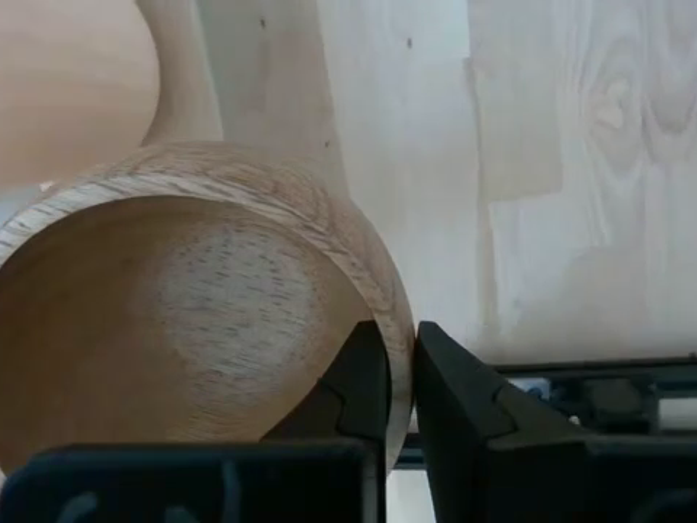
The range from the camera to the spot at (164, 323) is 0.150 m.
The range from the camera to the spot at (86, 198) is 0.091 m.
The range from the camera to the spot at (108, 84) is 0.281 m.
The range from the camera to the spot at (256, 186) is 0.095 m.
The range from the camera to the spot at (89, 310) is 0.138 m.
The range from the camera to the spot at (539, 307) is 0.316 m.
